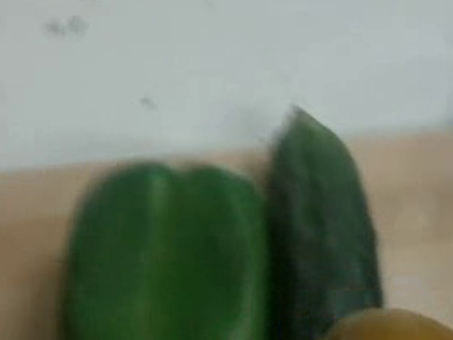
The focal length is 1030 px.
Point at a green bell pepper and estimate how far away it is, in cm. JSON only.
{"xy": [163, 325], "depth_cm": 29.8}
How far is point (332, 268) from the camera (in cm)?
32.5
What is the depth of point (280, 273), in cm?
32.9
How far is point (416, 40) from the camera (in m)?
0.404
